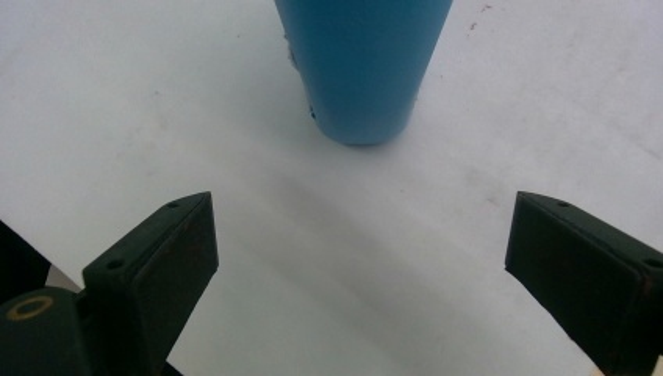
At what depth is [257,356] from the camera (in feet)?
0.488

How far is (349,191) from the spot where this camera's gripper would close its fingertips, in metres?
0.044

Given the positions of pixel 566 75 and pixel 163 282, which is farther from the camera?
pixel 566 75

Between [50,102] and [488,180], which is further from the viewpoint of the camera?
[50,102]

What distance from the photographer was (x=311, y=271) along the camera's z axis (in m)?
0.152

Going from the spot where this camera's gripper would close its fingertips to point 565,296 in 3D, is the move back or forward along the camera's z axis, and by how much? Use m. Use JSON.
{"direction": "back", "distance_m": 0.034}

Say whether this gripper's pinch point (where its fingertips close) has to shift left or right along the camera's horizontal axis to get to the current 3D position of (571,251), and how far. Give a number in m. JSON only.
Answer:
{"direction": "right", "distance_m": 0.045}

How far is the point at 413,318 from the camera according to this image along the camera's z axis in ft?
0.477

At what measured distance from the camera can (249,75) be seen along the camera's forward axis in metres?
0.168

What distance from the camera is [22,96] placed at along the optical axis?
0.580 ft

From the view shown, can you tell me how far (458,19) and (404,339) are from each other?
0.491ft

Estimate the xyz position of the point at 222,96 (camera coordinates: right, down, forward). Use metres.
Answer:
(-0.053, -0.046, 0.167)

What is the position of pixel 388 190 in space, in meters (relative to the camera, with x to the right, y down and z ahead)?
(0.027, 0.001, 0.154)

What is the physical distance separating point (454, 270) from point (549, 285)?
0.065 metres

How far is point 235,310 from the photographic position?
152 mm

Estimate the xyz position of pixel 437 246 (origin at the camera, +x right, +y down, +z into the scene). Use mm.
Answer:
(47, 25, 149)

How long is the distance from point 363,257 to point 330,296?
0.074 ft

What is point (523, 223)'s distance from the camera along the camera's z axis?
0.092m

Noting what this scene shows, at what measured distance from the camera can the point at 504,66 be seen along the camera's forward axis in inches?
6.19

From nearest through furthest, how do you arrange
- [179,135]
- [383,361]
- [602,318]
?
[602,318]
[383,361]
[179,135]

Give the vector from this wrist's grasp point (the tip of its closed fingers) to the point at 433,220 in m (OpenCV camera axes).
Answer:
(0.037, 0.006, 0.038)

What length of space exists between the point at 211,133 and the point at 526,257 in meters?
0.140

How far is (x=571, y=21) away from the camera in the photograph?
15.7 cm

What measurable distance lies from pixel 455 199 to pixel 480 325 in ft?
0.177

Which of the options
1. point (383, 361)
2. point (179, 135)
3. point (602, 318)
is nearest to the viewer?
point (602, 318)

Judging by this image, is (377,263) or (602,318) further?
(377,263)

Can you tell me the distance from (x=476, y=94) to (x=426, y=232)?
0.068 m
